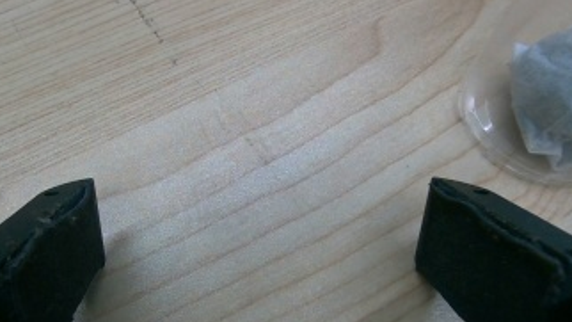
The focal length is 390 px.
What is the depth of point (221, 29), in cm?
13.3
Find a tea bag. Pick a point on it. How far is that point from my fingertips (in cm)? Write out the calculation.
Where the fingertips would meet: pixel (251, 193), depth ~ 10.8 cm
Tea bag: pixel (564, 95), depth ~ 9.8 cm
Ahead = object depth - fingertip depth = 9.8 - 10.8 = -1.0 cm
Right of the fingertips ~ 8.0 cm
Down from the fingertips ~ -2.5 cm
Total distance = sqrt(ahead**2 + right**2 + down**2) = sqrt((-1.0)**2 + 8.0**2 + (-2.5)**2) = 8.4 cm
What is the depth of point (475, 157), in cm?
11.3
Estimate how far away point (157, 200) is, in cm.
10.5
